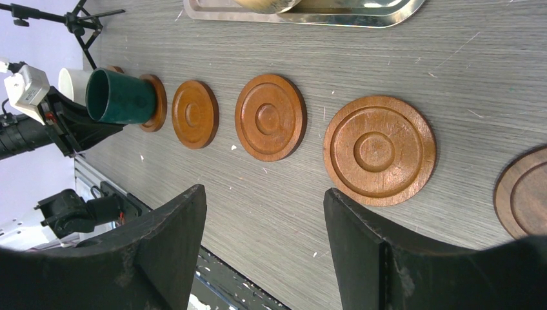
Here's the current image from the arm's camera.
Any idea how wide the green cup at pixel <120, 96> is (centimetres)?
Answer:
8.2 cm
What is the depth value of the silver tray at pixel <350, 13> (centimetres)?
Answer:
27.8 cm
